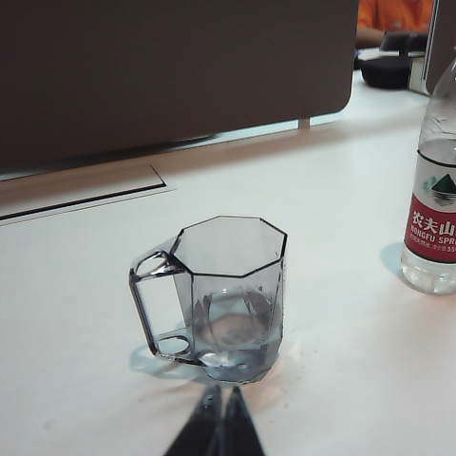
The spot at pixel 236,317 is 6.8 centimeters above the table.
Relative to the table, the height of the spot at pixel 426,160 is 12.5 centimeters.
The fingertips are 17.7 centimeters off the table.
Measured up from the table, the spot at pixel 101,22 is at 20.8 centimeters.
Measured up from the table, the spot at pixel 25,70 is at 15.6 centimeters.
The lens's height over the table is 25.7 centimeters.
